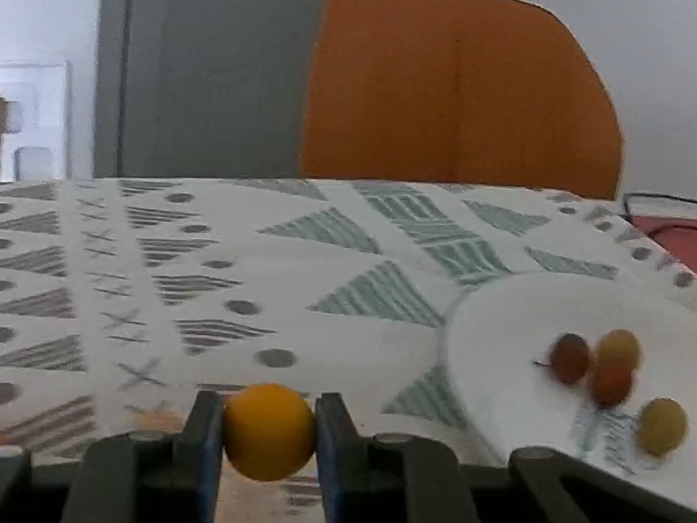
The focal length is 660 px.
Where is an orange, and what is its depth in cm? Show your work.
Location: (267, 418)
Edges: (269, 384), (269, 481)
Apparent span = 481 - 384 = 97 px
True span: about 2.1 cm
Distance = focal length * true span / apparent span = 660 * 2.1 / 97 = 14.3 cm
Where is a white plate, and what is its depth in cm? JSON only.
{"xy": [506, 327], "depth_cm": 31.3}
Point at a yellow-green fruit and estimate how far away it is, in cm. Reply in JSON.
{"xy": [663, 426], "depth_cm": 26.0}
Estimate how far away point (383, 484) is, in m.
0.099
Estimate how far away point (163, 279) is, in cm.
35.2
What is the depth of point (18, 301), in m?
0.316
